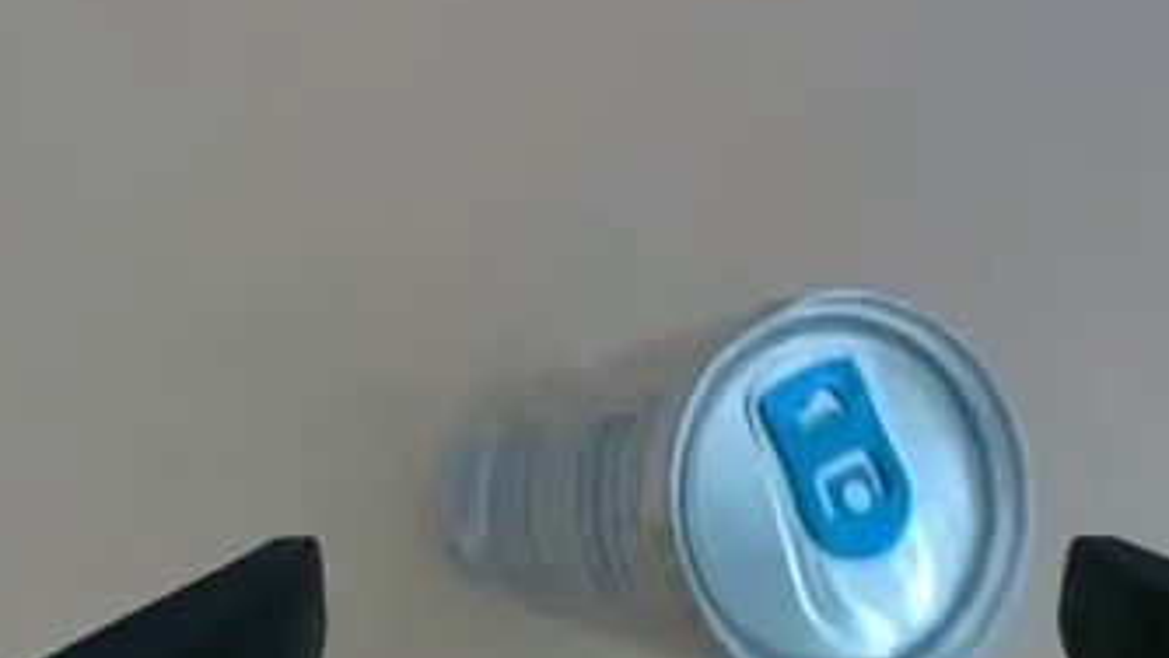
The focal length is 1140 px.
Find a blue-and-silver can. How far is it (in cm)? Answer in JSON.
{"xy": [747, 491], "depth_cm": 13.8}
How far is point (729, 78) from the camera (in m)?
0.30
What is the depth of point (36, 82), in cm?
24.4
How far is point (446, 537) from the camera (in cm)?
27.2
